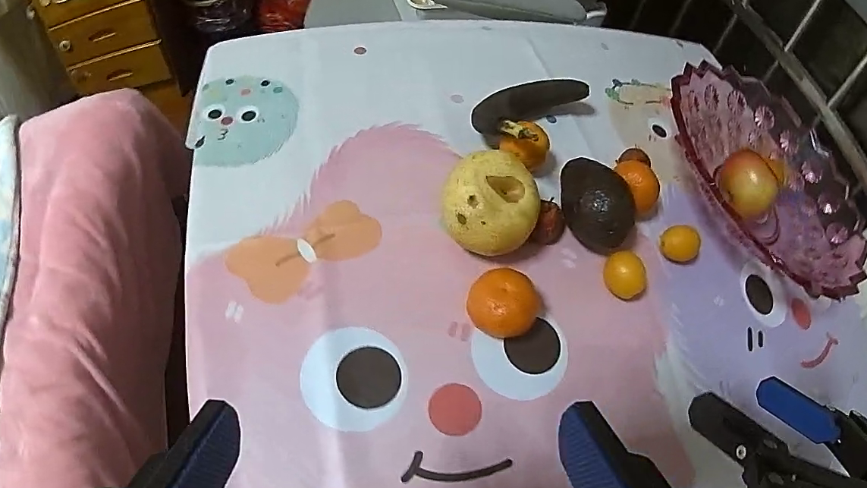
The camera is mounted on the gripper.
Suppose a haze effect is added that grows stronger toward the bottom of the picture; which of the dark avocado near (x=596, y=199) or the orange near (x=504, y=305) looks hazier? the orange
From the middle of the image, which direction, left or right, should a sideways sweep go so that it reaches the border having never met the dark avocado? left
If you stood in front of the camera looking at it, would the dark avocado be on your right? no
